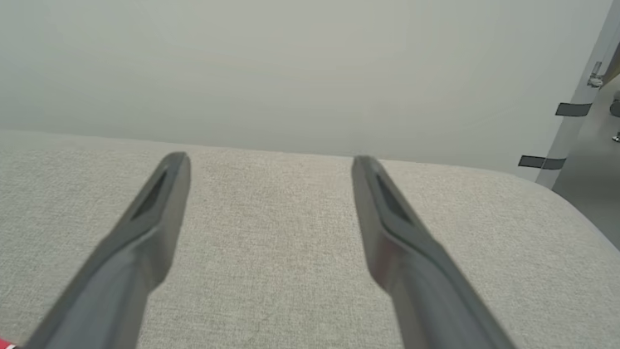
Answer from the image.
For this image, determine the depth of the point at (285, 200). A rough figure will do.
~400 mm.
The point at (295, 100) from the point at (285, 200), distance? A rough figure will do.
~294 mm.
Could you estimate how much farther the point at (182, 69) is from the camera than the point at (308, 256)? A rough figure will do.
~295 mm.
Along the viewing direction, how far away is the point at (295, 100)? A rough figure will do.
~656 mm.
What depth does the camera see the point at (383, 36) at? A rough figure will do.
~590 mm.
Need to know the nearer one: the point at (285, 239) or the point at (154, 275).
The point at (154, 275).
